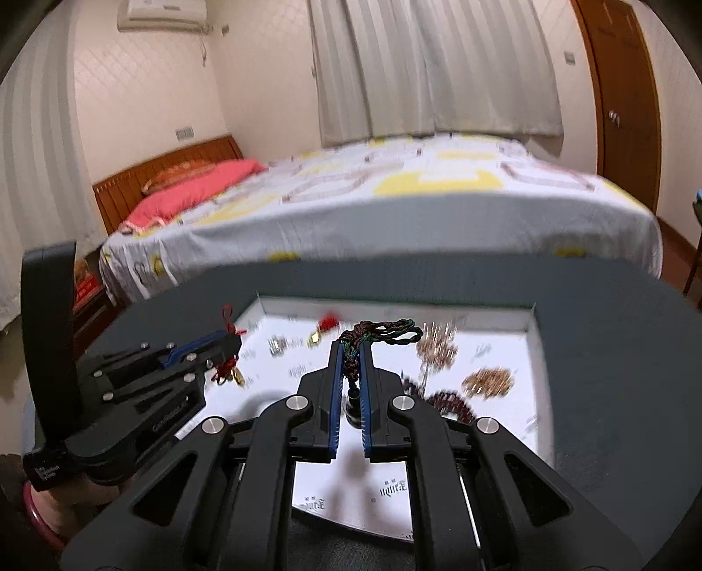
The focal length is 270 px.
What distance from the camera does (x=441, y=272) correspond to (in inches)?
15.30

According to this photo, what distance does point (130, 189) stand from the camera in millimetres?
1115

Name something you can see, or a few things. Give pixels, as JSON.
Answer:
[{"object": "dark braided cord", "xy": [381, 332]}, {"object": "dark round pendant", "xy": [353, 406]}]

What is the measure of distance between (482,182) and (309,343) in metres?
0.422

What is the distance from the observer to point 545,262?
0.353m

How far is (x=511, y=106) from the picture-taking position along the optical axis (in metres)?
1.184

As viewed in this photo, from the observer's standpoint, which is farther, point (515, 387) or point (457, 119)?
point (457, 119)

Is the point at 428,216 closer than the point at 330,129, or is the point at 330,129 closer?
the point at 428,216

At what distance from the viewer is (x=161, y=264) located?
0.739m

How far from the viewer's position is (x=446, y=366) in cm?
22.6

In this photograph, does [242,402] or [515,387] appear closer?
[515,387]

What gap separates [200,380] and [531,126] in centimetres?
194.2

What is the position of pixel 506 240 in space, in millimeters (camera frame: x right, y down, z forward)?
(264, -70, 400)

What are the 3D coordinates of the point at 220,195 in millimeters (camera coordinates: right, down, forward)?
(-619, -413, 1134)

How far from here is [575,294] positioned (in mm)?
265

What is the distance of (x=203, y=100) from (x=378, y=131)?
1468 millimetres

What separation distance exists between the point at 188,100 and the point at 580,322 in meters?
2.434

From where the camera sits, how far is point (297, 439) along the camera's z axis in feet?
0.217
